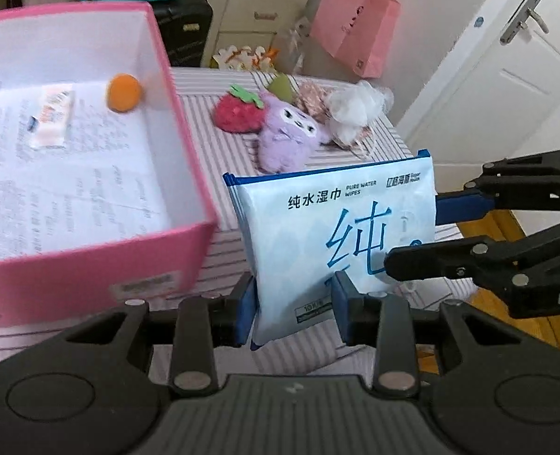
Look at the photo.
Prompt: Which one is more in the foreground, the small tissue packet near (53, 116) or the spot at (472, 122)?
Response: small tissue packet near (53, 116)

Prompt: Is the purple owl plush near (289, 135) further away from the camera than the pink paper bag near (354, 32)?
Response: no

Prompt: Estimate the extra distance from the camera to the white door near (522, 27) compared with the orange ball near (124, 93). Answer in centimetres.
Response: 36.5

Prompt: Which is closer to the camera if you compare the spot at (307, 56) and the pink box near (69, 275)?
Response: pink box near (69, 275)

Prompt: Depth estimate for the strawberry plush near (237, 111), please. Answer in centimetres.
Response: 37.0

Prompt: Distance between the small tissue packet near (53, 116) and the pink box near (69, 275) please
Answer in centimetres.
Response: 20.8

